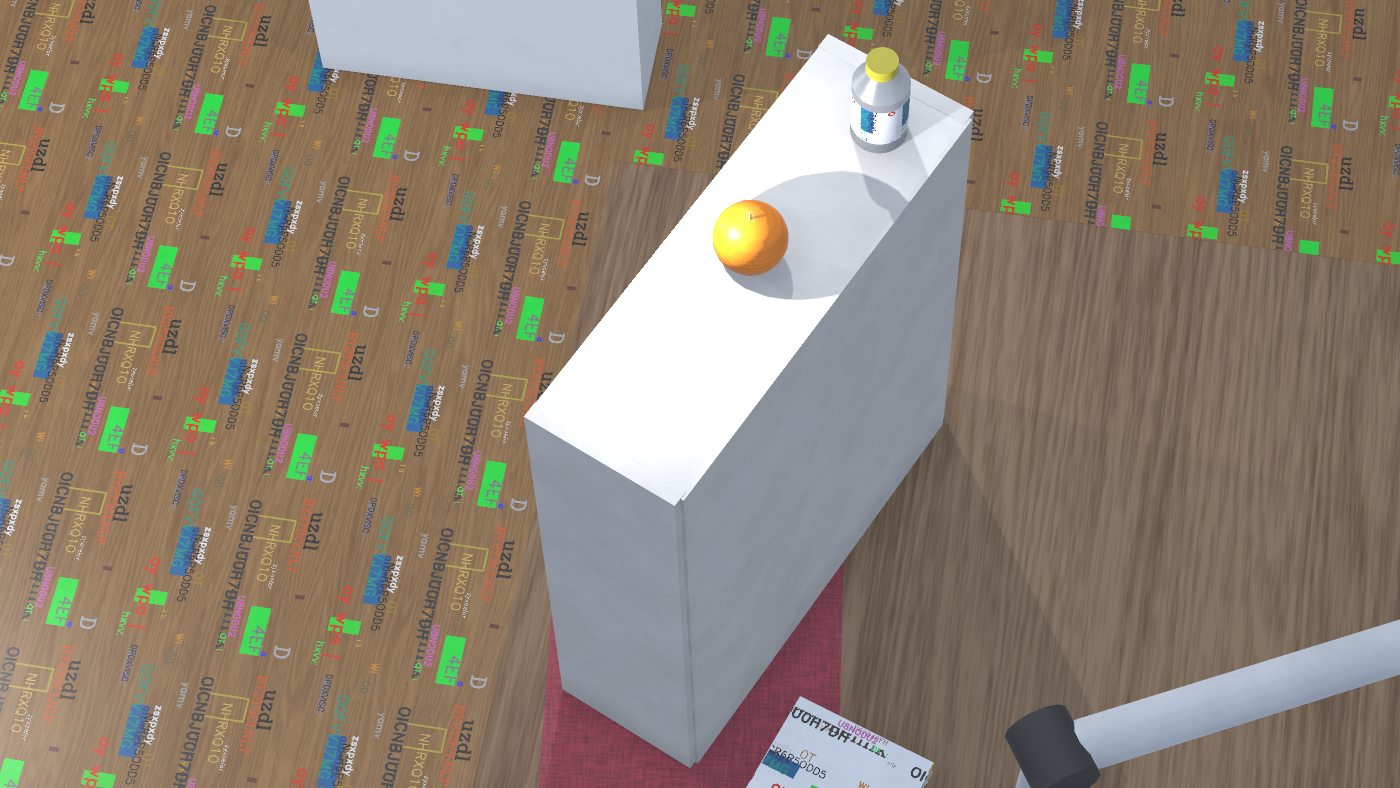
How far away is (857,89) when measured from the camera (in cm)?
287.9

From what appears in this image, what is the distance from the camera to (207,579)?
428.1cm

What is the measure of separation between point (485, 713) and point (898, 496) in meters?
0.948

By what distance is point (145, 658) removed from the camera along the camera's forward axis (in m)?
4.224

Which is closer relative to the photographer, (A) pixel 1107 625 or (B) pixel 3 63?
(A) pixel 1107 625

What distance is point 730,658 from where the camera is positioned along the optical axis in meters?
3.183

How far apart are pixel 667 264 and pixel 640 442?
18.7cm

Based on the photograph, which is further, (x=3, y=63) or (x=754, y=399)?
(x=3, y=63)

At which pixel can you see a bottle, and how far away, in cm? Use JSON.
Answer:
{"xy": [880, 102], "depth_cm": 287.2}

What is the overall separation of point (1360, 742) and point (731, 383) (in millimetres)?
885

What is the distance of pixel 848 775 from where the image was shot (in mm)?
3247

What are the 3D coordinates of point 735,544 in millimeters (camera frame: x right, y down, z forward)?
(34, 143, 2984)

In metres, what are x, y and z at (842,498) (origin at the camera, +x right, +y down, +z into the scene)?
(0.147, 0.108, 3.252)

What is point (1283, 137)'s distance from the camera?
181.04 inches

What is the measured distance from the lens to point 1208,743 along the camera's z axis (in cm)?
328.3

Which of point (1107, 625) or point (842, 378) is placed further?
point (1107, 625)

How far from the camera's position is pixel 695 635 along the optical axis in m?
3.023

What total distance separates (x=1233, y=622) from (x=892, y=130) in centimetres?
76.3
